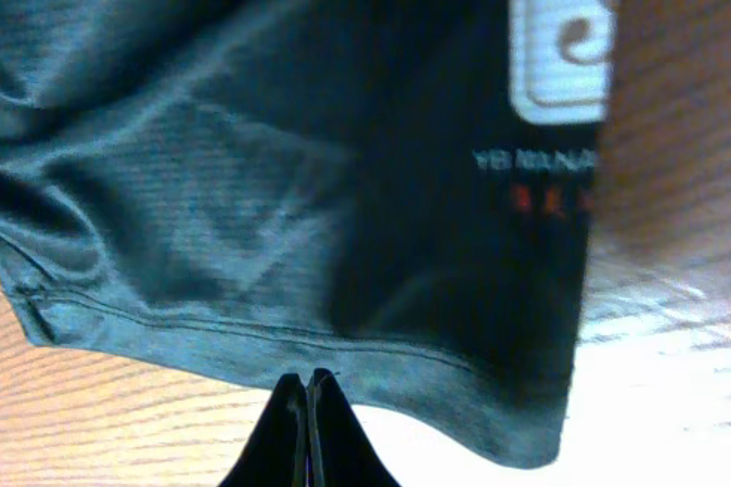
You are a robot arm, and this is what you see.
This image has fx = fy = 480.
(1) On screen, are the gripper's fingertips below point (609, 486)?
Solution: no
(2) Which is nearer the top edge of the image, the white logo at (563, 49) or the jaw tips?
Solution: the white logo at (563, 49)
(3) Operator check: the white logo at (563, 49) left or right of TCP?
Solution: right
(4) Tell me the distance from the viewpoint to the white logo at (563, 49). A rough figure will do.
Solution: 3 inches
